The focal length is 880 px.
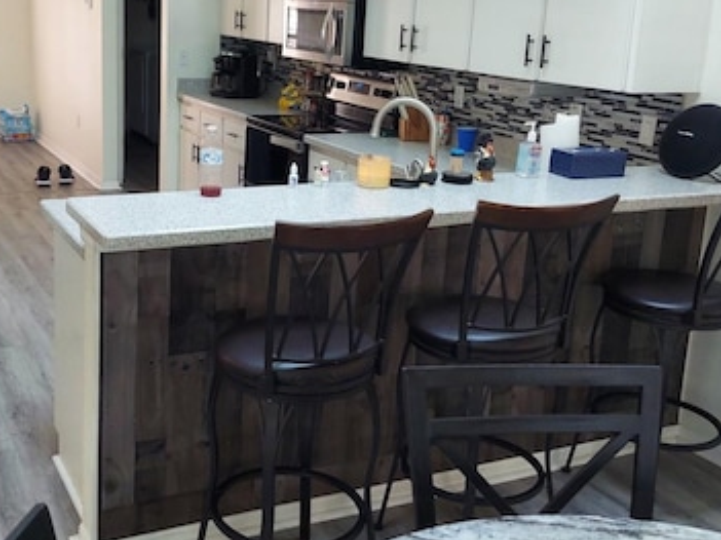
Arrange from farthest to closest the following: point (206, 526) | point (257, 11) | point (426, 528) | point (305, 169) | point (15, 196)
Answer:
point (15, 196) → point (257, 11) → point (305, 169) → point (206, 526) → point (426, 528)

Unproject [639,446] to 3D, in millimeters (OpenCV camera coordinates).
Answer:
(500, 315, 1699)

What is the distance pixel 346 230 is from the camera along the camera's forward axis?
202 cm

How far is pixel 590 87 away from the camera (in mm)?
3287

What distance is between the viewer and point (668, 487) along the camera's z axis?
3191mm

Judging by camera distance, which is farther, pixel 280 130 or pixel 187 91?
pixel 187 91

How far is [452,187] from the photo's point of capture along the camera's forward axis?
2835 millimetres

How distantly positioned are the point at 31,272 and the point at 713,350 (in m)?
3.36

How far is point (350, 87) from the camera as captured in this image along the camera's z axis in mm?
4748

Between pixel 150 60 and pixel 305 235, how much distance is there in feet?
18.0

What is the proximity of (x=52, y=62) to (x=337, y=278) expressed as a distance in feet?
20.2

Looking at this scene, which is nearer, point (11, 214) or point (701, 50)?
point (701, 50)

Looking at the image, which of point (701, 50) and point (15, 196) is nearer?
point (701, 50)

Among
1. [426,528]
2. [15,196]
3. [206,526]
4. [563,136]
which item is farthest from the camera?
[15,196]

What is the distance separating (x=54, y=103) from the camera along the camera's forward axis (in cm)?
783

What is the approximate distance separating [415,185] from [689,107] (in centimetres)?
113

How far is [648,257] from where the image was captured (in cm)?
330

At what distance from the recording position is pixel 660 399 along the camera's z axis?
1.72m

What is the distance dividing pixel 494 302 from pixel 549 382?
1.04 meters

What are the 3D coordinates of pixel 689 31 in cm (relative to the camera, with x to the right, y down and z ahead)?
(113, -83, 313)

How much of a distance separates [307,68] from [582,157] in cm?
269

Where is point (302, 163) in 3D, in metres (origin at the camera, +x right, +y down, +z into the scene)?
(-0.29, -0.53, 4.39)

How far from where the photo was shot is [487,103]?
4111mm
